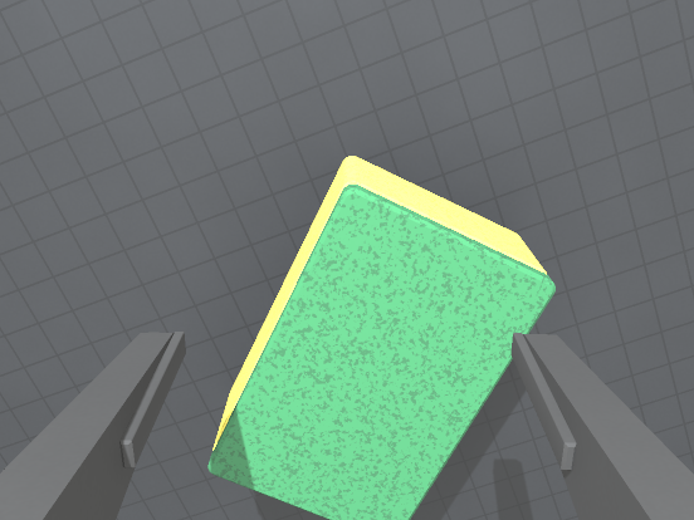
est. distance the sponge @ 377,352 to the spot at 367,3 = 9.0 centimetres.
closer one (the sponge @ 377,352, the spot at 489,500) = The sponge @ 377,352.
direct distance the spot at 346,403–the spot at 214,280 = 5.8 centimetres.
